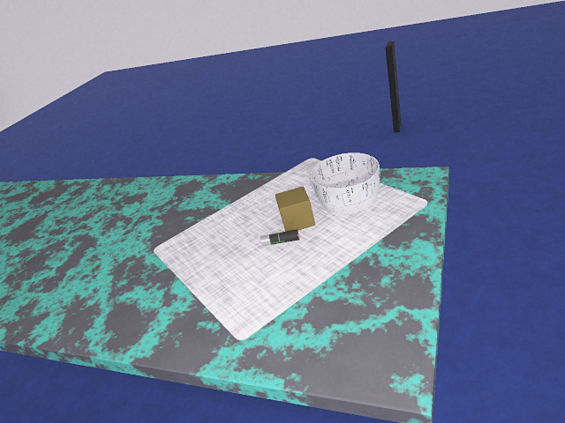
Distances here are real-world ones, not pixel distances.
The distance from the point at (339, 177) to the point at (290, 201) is 0.153m.
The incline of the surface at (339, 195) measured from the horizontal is 87 degrees.
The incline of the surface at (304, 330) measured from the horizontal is 0 degrees.
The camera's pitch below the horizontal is 33 degrees.
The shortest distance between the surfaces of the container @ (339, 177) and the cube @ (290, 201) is 0.017m.
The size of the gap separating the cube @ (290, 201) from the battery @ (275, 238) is 0.010m.
